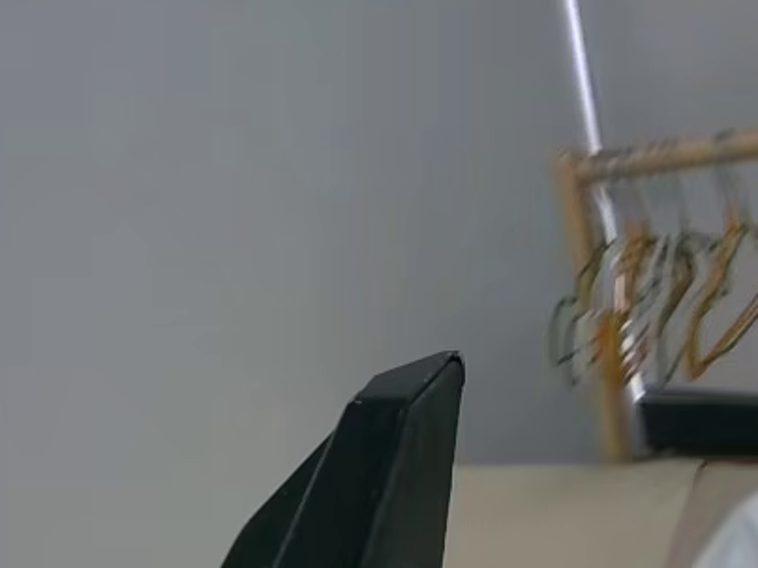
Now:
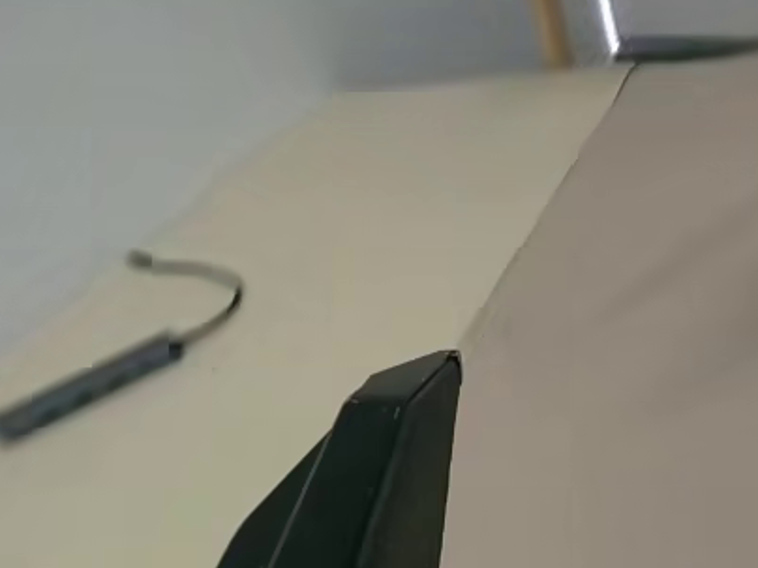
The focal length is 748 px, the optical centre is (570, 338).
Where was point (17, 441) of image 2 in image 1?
out of view
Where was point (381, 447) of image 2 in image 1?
on the gripper
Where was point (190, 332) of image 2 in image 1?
out of view
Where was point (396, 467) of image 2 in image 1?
on the gripper
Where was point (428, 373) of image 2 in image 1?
on the gripper
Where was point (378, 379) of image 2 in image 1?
on the gripper
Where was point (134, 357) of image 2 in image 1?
out of view
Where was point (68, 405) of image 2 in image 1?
out of view
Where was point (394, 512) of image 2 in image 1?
on the gripper
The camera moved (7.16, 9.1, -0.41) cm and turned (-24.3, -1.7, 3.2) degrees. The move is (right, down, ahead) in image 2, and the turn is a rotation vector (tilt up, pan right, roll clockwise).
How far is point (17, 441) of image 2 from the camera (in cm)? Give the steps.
Match in image 1: out of view, so can't triangulate
Depth: about 51.1 cm
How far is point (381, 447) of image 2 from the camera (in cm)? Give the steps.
Match in image 1: it moves with the camera, so can't triangulate
Depth: about 7.1 cm
